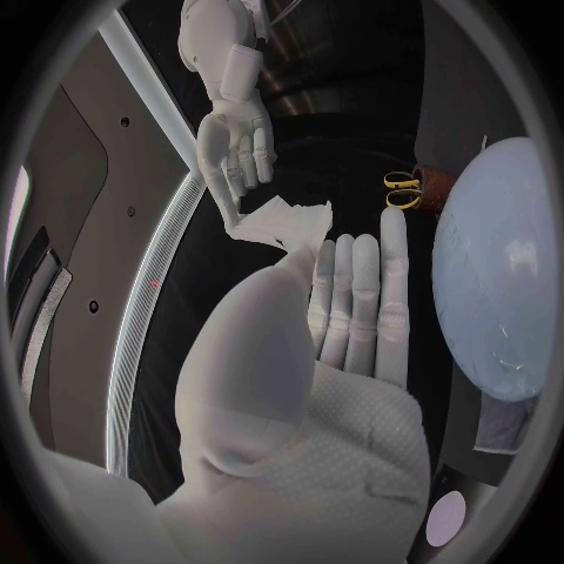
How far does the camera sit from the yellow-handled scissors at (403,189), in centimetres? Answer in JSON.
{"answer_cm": 27.6}
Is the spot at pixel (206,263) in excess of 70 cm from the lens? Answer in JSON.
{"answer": true}
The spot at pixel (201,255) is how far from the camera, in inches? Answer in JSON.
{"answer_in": 38.6}
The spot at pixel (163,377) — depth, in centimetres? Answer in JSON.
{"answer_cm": 79.9}
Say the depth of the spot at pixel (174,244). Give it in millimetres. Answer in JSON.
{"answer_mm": 1119}
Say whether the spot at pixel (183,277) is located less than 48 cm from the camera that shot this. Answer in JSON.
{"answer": false}
